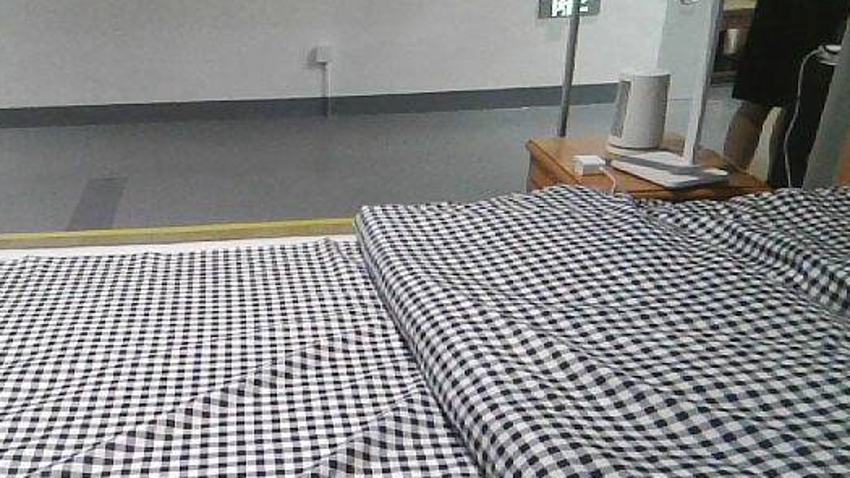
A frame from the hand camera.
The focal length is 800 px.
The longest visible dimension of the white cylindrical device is 17.5 cm.
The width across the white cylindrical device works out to 11.4 cm.
